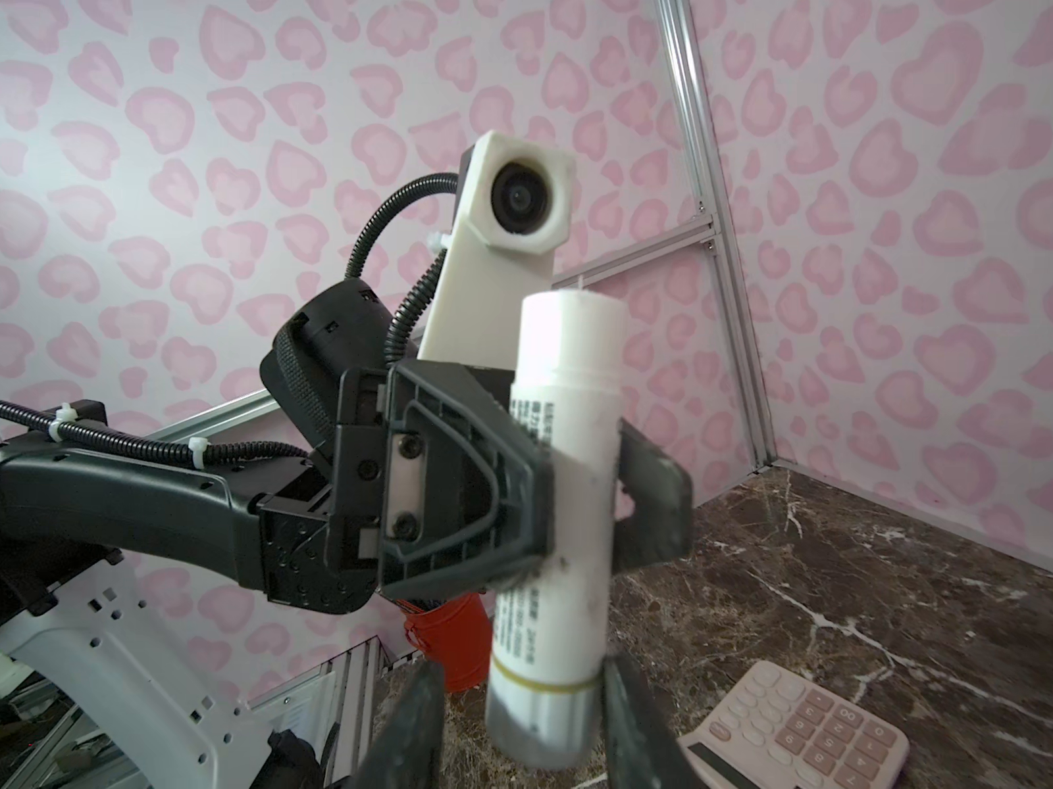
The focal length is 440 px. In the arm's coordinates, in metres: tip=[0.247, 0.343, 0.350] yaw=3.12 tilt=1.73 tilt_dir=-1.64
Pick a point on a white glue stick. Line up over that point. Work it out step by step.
White glue stick: pixel (543, 716)
Spot straight below the gripper: (514, 648)
Gap right in the image ≈ 0.004 m
Gap up in the image ≈ -0.011 m
Image right, in the arm's axes = (cos(yaw), sin(yaw)) = (cos(3.12), sin(3.12)) = (-1.000, 0.022)
Image up, in the arm's axes = (-sin(yaw), cos(yaw)) = (-0.022, -1.000)
Move = gap right × image right + gap up × image up = 0.004 × (-1.000, 0.022) + (-0.011) × (-0.022, -1.000) = (-0.004, 0.011) m
New position = tip + move = (0.247, 0.343) + (-0.004, 0.011) = (0.243, 0.354) m
Distance to move = √((-0.004)² + 0.011²) = 0.012 m
Lined up before moving (within 0.02 m)? 0.012 < 0.02, so yes
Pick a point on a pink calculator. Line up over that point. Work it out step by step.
Pink calculator: pixel (784, 735)
Spot straight below the gripper: (514, 648)
Gap right in the image ≈ 0.114 m
Gap up in the image ≈ 0.191 m (as if seen from straight overhead; perspective puts the point's pixel below the landing spot)
Image right, in the arm's axes = (cos(yaw), sin(yaw)) = (cos(3.12), sin(3.12)) = (-1.000, 0.022)
Image up, in the arm's axes = (-sin(yaw), cos(yaw)) = (-0.022, -1.000)
Move = gap right × image right + gap up × image up = 0.114 × (-1.000, 0.022) + 0.191 × (-0.022, -1.000) = (-0.118, -0.188) m
New position = tip + move = (0.247, 0.343) + (-0.118, -0.188) = (0.129, 0.155) m
Distance to move = √((-0.118)² + (-0.188)²) = 0.222 m
Lined up before moving (within 0.02 m)? 0.222 ≥ 0.02, so no
